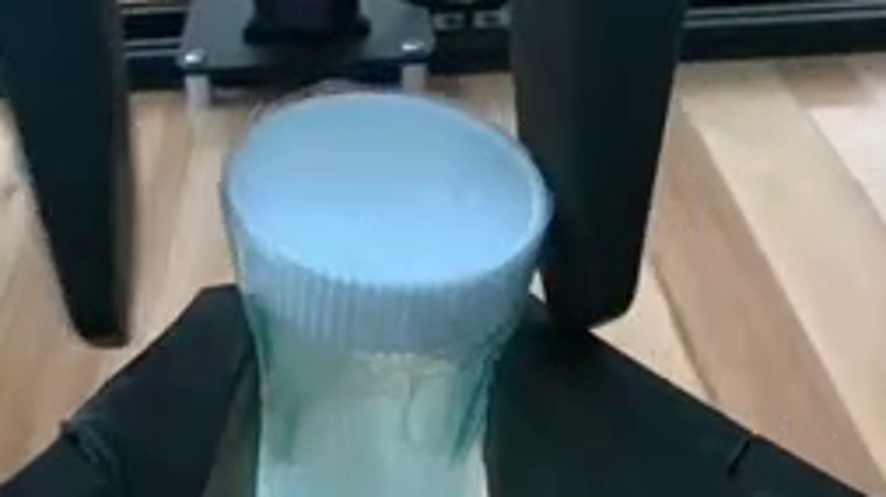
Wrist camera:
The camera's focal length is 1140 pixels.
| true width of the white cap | 1.0 inches |
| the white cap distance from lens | 3.7 inches |
